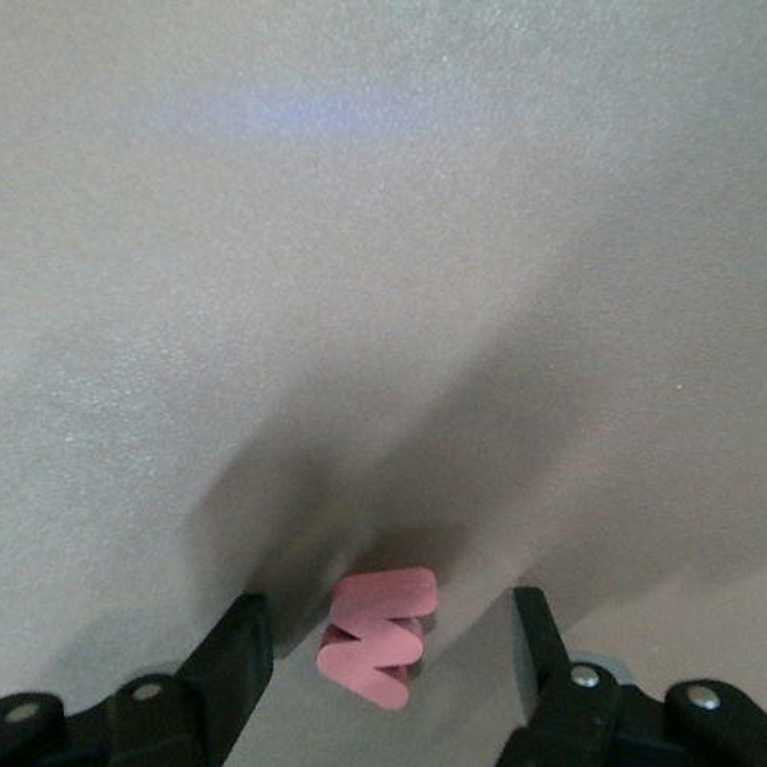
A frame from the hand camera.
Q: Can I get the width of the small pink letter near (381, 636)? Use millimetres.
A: 23 mm.
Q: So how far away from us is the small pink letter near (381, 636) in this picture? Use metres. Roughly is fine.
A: 0.14 m.
